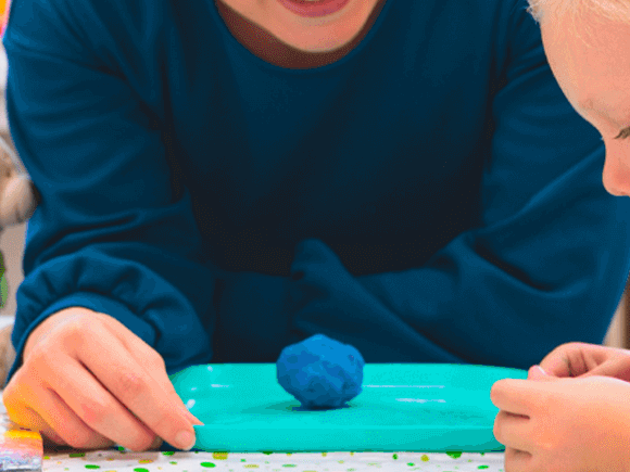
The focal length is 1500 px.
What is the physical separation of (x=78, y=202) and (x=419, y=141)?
253mm

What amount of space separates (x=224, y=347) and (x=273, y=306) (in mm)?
53

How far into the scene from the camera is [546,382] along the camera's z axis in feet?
2.49

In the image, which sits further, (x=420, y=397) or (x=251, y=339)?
(x=251, y=339)

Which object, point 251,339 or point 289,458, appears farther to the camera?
point 251,339

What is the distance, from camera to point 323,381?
844 millimetres

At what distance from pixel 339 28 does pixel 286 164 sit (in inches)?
5.1

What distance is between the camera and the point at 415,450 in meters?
0.81

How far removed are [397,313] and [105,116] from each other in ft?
0.83

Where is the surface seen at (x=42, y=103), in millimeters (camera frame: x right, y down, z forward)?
(-196, -95, 1068)

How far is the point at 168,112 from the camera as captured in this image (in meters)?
1.11

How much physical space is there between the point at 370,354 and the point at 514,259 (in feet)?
0.38

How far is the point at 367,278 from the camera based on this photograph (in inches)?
41.1

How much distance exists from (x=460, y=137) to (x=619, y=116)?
0.34 m

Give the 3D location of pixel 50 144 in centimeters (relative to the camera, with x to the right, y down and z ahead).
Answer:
(-19, -7, 107)

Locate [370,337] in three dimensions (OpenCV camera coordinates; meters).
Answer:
(0.04, 0.07, 1.02)

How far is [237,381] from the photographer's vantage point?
93 cm

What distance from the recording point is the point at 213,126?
3.65 ft

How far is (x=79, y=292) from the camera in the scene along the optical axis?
3.20 feet

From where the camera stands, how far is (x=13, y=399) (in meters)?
0.82
